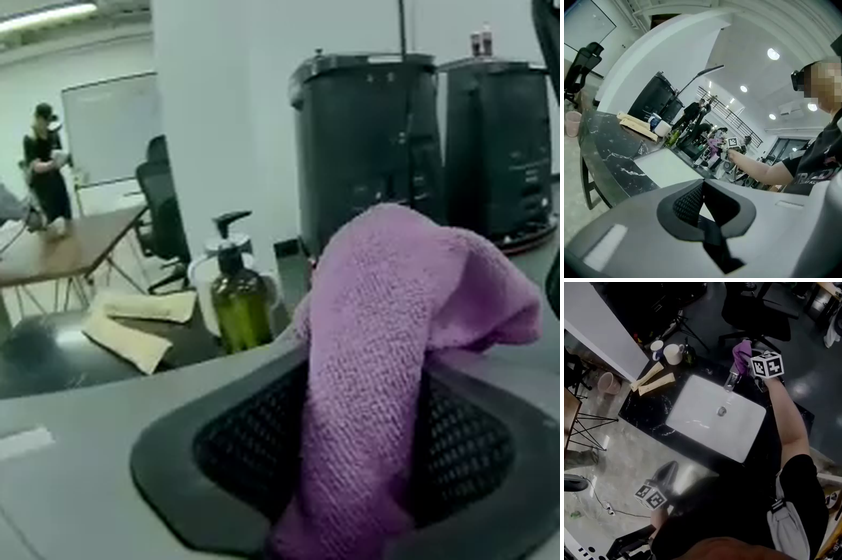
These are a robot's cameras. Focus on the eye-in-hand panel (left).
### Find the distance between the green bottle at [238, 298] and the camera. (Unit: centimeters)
Measured from the camera, the green bottle at [238, 298] is 35.2 centimeters away.

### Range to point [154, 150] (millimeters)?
The distance between the lens and point [154, 150] is 1876 millimeters.

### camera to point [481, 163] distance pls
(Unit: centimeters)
Point [481, 163] sits 124.9 centimeters from the camera.

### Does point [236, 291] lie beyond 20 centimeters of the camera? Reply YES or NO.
YES

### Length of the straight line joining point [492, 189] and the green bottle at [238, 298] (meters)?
The straight-line distance between point [492, 189] and the green bottle at [238, 298] is 1.438 meters.

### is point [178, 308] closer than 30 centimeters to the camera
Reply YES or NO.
NO

